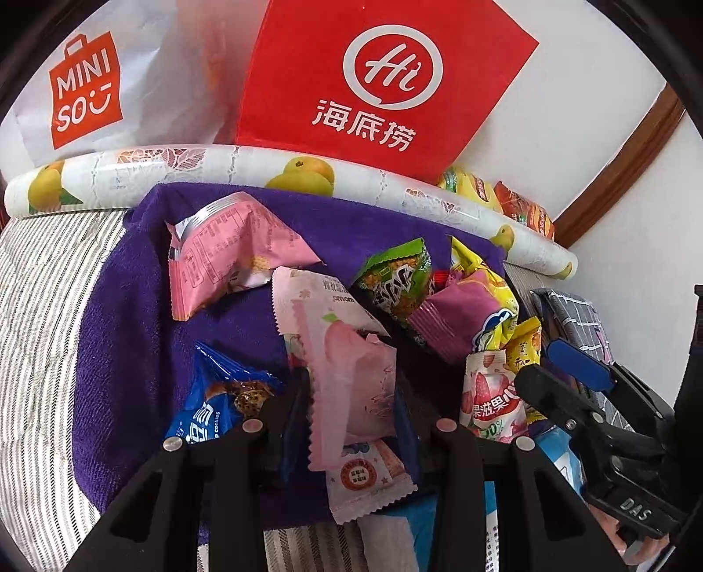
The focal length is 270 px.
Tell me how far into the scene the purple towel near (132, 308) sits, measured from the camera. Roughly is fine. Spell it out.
Four inches.
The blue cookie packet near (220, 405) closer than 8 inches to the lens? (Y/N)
Y.
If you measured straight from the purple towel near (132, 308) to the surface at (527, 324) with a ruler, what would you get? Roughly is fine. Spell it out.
Ten inches.
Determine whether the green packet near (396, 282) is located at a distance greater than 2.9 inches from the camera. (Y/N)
Y.
